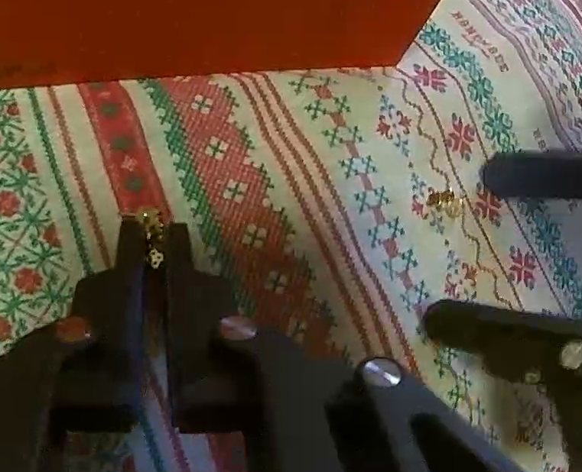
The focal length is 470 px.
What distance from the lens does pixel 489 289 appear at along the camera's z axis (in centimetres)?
15.6

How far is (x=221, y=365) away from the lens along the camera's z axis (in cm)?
8.1

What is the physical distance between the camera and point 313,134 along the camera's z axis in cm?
14.7

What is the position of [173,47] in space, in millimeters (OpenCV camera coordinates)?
(-33, -54, 124)

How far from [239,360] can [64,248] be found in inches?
2.25

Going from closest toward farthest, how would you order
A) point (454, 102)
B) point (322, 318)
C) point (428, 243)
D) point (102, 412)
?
point (102, 412) → point (322, 318) → point (428, 243) → point (454, 102)

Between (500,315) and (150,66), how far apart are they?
126 mm

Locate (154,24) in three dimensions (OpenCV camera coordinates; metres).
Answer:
(-0.036, -0.057, 0.114)

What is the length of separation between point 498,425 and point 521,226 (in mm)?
75

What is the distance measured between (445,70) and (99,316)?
16.3 cm

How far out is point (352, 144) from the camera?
15.1 centimetres

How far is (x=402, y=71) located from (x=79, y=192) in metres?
0.129

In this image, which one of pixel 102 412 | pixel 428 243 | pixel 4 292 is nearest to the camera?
pixel 102 412

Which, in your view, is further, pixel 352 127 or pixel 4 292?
pixel 352 127

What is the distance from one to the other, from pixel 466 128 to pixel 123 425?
15.8 cm

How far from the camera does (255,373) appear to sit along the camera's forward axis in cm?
7.6

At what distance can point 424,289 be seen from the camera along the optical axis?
14.5 cm

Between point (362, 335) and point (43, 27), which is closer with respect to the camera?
point (43, 27)

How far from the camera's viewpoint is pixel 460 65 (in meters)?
0.184

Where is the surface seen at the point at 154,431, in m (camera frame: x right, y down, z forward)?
(-0.029, 0.048, 0.104)

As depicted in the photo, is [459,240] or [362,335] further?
[459,240]

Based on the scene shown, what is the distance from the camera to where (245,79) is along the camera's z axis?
0.146 metres

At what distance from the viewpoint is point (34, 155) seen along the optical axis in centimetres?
11.1
